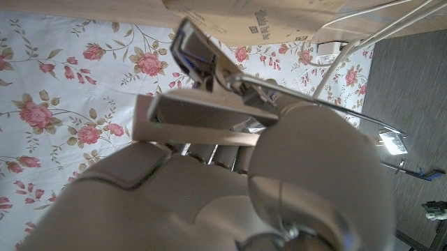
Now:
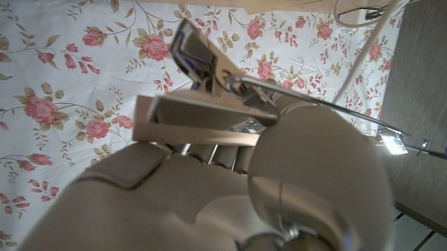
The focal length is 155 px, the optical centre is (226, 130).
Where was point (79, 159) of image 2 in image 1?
[67, 163]
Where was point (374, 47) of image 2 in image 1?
[350, 74]
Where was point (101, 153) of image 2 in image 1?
[90, 158]
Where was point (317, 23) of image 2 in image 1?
[298, 50]
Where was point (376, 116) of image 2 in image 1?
hidden
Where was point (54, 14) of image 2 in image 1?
[59, 31]
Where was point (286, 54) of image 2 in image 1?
[270, 75]
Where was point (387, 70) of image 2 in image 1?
[363, 95]
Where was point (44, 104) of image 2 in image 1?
[39, 109]
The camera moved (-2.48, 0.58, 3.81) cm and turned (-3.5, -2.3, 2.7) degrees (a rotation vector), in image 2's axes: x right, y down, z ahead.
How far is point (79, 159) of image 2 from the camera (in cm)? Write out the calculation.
Match in image 1: (67, 163)
Lens distortion: small
Without the rotation = (67, 163) rotated by (3.5, 2.3, -2.7) degrees = (82, 159)
Parallax in x = 82 − 79 = 3 px, too small to triangulate
Estimated depth ≈ 40.7 cm
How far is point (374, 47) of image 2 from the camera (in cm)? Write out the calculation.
Match in image 1: (350, 74)
Lens distortion: small, but non-square pixels can throw off triangulation
Estimated depth ≈ 68.7 cm
